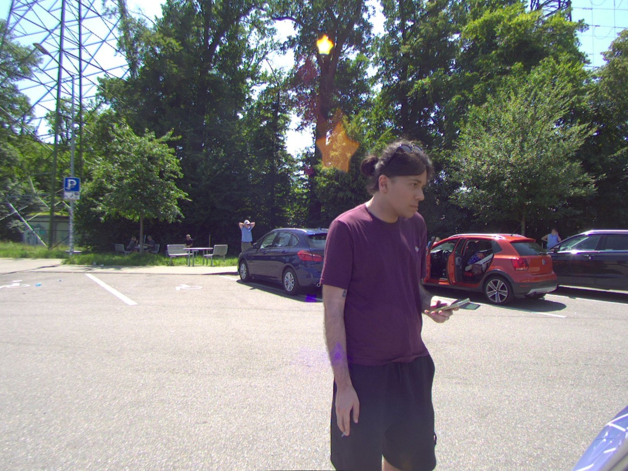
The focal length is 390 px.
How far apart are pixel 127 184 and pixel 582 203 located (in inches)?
883

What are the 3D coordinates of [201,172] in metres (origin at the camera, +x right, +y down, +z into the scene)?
(-7.44, -3.96, 25.45)

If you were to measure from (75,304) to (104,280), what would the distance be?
4.23 m

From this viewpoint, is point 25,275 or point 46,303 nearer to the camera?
point 46,303

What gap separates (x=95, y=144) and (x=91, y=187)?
142 inches

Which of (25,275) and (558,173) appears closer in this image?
(25,275)

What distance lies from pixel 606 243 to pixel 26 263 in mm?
20417

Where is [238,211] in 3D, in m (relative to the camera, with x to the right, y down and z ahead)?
(-6.30, -1.92, 32.23)

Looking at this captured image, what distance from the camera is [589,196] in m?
19.6

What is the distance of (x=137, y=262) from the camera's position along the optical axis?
16215mm

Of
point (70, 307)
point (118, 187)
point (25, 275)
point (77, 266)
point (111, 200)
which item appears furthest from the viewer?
point (111, 200)

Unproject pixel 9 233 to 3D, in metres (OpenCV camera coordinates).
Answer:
(-36.38, -0.20, 45.84)

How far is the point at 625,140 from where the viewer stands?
21.6 m

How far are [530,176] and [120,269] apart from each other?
16.5 meters

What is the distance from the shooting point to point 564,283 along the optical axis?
10.1 metres

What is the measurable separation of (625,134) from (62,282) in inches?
1093

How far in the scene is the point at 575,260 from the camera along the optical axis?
9.71 meters

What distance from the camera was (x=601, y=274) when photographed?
9.35 m

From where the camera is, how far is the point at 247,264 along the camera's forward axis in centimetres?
1130

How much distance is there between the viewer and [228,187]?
27.0 metres

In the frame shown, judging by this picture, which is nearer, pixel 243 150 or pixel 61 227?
pixel 243 150

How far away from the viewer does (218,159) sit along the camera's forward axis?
2807 cm

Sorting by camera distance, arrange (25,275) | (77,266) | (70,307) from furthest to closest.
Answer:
(77,266)
(25,275)
(70,307)
